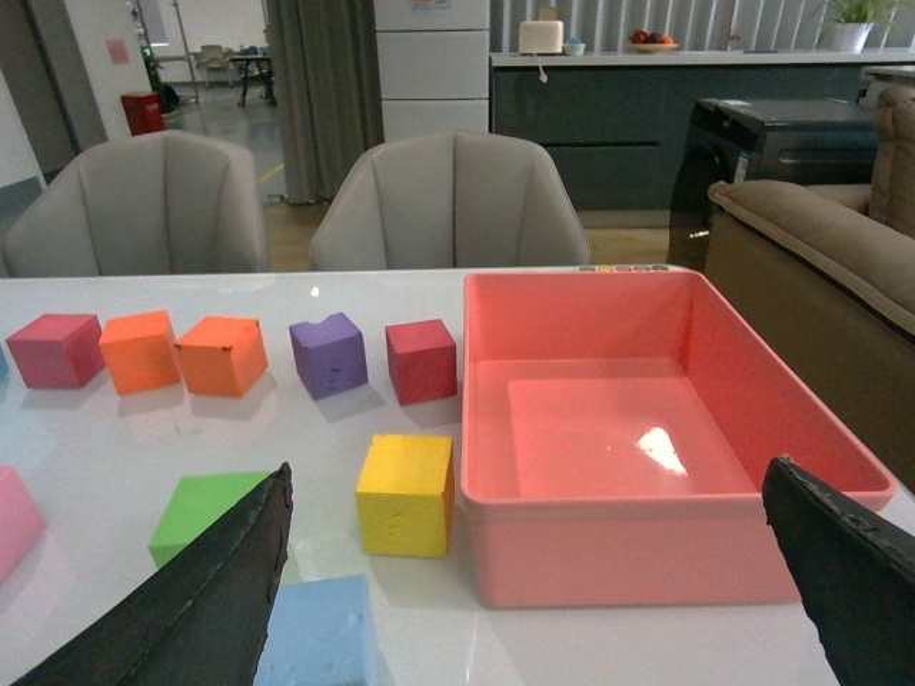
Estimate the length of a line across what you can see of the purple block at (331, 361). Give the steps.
Actual span ≈ 7.5 cm
Edge pixels: (321, 321), (340, 392)
Apparent span = √((340 - 321)² + (392 - 321)²) = 73 px
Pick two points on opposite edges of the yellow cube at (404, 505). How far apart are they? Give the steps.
Actual span ≈ 8.4 cm
Edge pixels: (402, 555), (407, 435)
Apparent span = √((407 - 402)² + (555 - 435)²) = 120 px
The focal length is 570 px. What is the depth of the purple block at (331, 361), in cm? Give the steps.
Distance from the camera = focal length × actual span / apparent span = 570 × 7.5 / 73 = 58.6 cm
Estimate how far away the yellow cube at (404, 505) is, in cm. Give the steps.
Distance from the camera = focal length × actual span / apparent span = 570 × 8.4 / 120 = 39.9 cm
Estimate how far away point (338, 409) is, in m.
0.57
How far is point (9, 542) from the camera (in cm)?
39.9
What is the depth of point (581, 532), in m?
0.33
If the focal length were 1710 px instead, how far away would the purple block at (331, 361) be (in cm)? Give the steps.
Distance from the camera = focal length × actual span / apparent span = 1710 × 7.5 / 73 = 175.7 cm
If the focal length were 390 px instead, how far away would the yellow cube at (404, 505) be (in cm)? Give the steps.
Distance from the camera = focal length × actual span / apparent span = 390 × 8.4 / 120 = 27.3 cm
